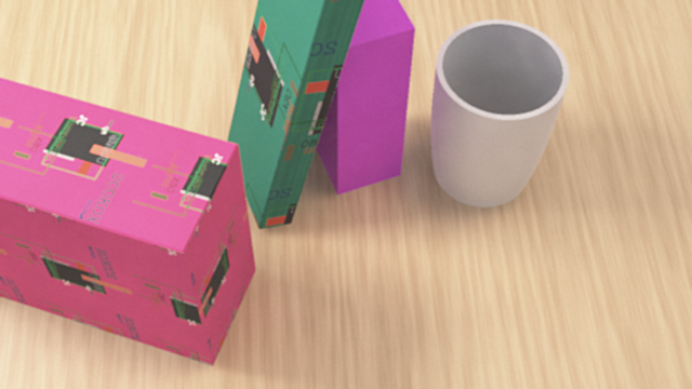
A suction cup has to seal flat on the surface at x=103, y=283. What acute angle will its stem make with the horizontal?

around 0°

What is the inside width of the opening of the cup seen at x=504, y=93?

around 5.8 cm

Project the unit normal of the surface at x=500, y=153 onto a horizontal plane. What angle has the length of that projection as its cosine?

around 2°

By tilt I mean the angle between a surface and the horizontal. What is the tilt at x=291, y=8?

around 76°

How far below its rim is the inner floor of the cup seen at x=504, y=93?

around 7.7 cm

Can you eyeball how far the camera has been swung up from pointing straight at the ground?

around 34°

